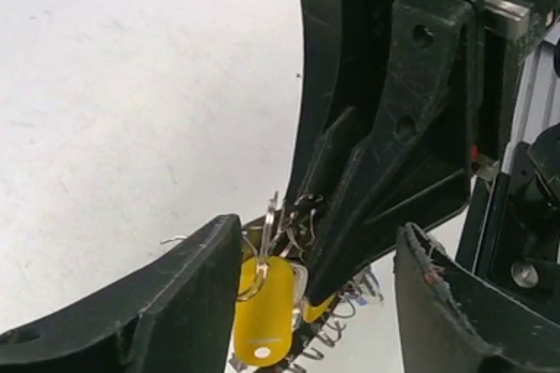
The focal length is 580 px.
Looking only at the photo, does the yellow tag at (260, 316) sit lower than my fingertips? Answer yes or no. yes
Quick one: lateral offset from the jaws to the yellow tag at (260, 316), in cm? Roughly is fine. left: 2
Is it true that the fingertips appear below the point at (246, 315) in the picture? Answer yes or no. no
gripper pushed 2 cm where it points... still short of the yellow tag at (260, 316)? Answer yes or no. no
